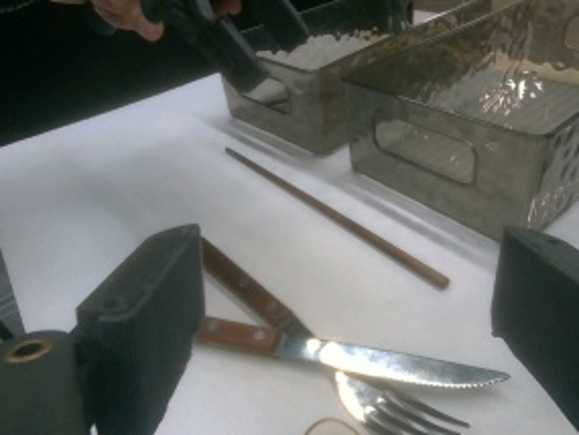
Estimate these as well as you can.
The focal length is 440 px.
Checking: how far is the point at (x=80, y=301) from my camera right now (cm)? 28.6 cm.
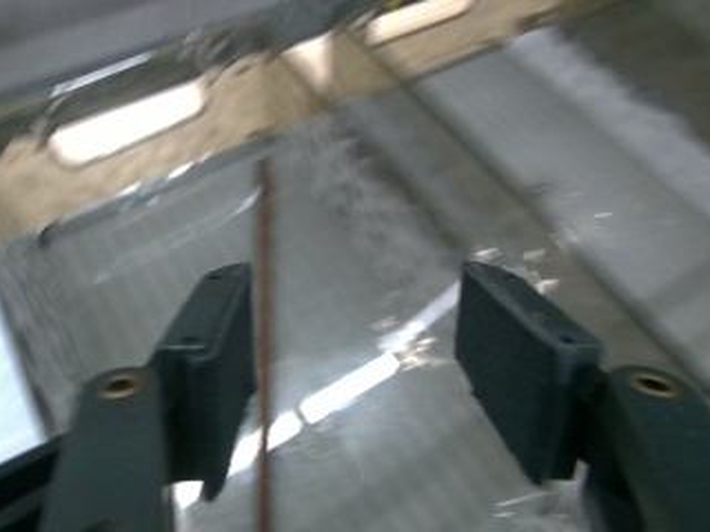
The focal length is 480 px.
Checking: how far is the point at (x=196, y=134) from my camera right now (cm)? 28.1 cm.
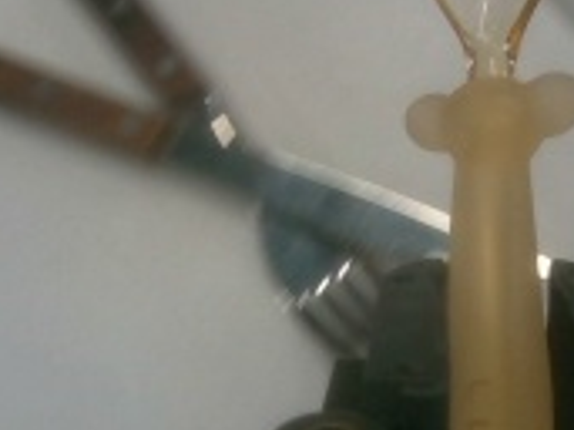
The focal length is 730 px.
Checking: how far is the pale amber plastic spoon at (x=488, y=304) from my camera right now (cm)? 8.2 cm.
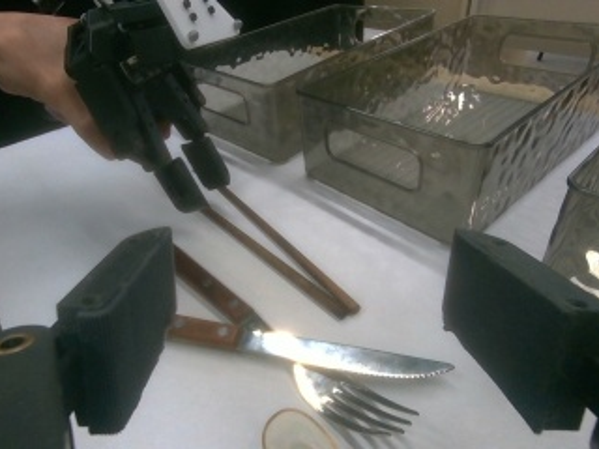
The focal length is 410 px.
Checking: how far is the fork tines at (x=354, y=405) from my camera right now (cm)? 19.4 cm.
